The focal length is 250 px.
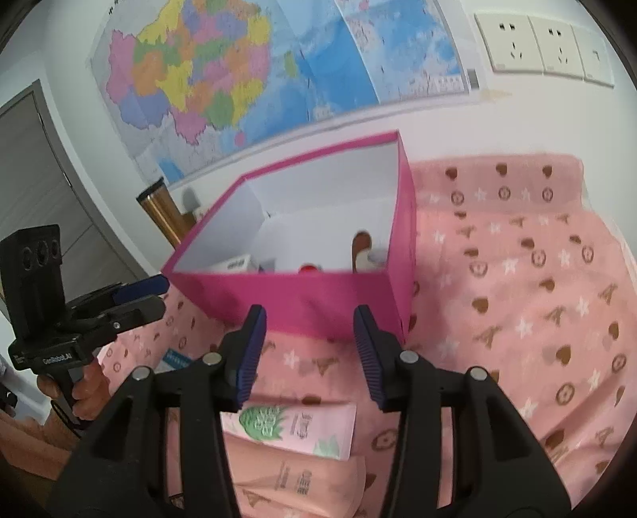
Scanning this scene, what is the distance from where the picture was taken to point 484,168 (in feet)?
0.840

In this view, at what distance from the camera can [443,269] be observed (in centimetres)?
23.1

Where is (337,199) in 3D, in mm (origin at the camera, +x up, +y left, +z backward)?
(83, -44, -384)

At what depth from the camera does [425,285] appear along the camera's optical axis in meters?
0.230

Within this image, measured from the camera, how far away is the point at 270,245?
39.6cm

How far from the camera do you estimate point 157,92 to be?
39.6 cm

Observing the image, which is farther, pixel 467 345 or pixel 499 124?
pixel 499 124

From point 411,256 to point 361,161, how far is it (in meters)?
0.167

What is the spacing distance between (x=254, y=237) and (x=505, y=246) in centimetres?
39.4

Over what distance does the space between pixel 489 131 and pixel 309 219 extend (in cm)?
31.3

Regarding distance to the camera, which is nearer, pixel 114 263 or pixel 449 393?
pixel 449 393

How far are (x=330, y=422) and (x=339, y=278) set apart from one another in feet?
0.391

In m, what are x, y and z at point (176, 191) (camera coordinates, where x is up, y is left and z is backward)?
(0.176, 0.394, -0.638)

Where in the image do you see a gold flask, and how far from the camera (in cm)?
[163, 215], 49.4 cm

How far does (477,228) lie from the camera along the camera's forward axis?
25.0 centimetres

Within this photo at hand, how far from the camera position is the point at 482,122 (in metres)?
0.232

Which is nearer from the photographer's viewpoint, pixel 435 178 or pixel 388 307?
pixel 388 307

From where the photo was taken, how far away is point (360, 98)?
291mm

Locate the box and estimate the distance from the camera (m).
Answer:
(299, 299), 0.185 m
